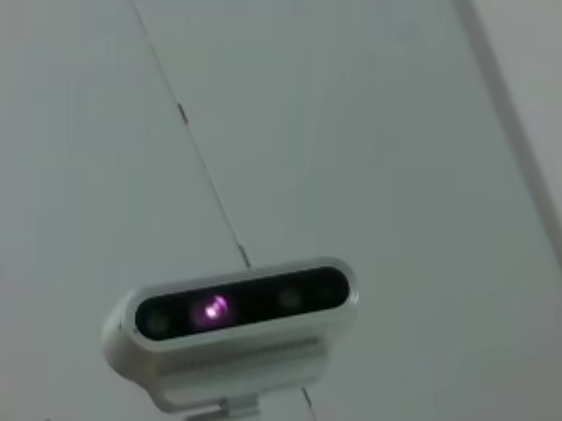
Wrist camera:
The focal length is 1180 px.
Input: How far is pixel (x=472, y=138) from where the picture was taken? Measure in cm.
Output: Roughly 151 centimeters
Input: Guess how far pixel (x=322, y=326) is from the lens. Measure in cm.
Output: Roughly 43 centimeters
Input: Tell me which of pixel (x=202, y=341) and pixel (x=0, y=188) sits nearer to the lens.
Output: Pixel (x=202, y=341)
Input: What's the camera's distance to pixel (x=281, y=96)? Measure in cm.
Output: Roughly 151 centimeters
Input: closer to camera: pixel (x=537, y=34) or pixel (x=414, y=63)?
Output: Pixel (x=537, y=34)
